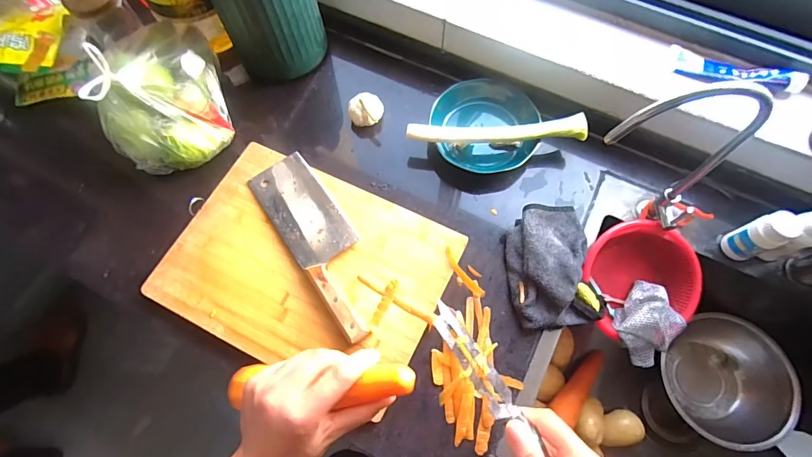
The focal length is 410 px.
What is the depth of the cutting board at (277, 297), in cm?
56.9
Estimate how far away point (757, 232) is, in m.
0.534
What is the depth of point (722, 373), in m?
0.638
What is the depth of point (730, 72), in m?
0.567
